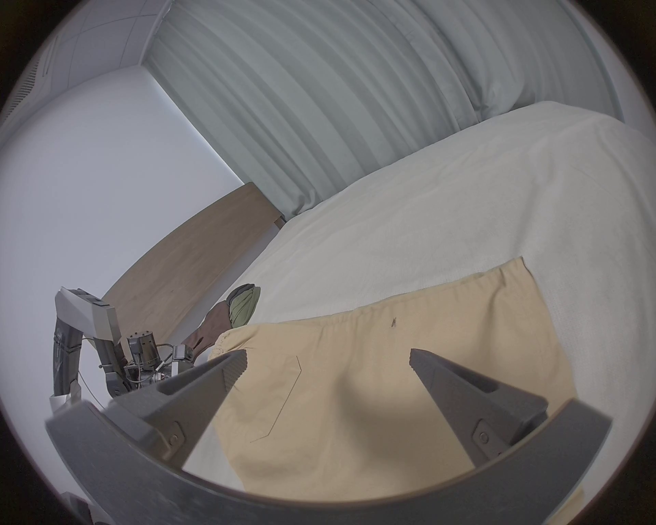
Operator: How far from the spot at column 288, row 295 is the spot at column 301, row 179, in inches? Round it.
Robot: From the spot at column 301, row 179 to the spot at column 288, row 295 it is 41 in.
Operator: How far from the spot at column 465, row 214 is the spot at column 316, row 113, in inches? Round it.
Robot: From the spot at column 316, row 113 to the spot at column 465, row 214 it is 41 in.
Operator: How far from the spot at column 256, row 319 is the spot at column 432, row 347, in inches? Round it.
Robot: From the spot at column 432, row 347 to the spot at column 256, row 319 it is 17 in.
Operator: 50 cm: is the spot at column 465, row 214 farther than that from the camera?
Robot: no
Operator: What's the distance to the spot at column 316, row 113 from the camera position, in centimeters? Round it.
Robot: From the lens, the spot at column 316, row 113 is about 85 cm away.
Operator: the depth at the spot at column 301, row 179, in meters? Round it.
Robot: From the lens, the spot at column 301, row 179 is about 1.21 m away.
